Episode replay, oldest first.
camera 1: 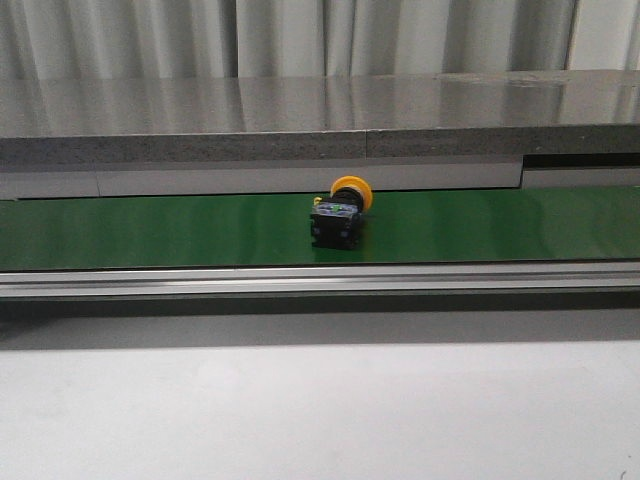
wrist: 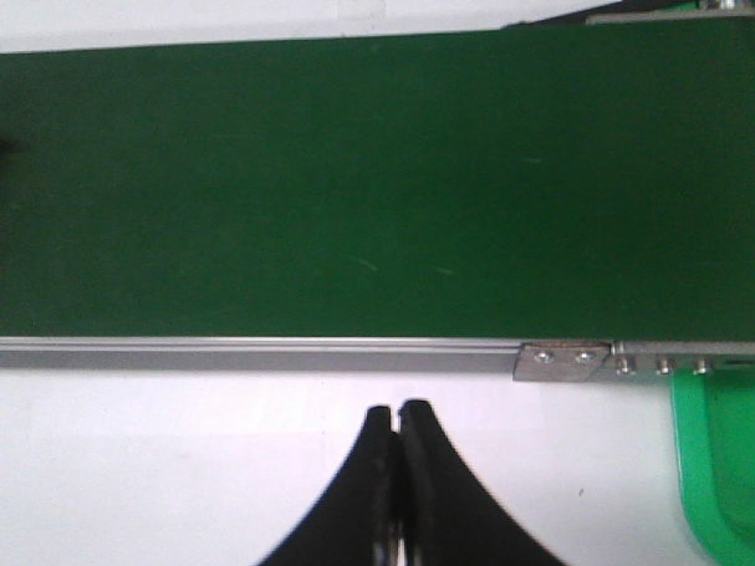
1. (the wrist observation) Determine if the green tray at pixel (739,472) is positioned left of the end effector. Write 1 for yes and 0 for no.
0
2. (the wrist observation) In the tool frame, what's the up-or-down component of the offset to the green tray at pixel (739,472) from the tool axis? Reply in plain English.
The vertical component of the green tray at pixel (739,472)'s offset from the gripper axis, in the wrist image, is 10.7 centimeters down.
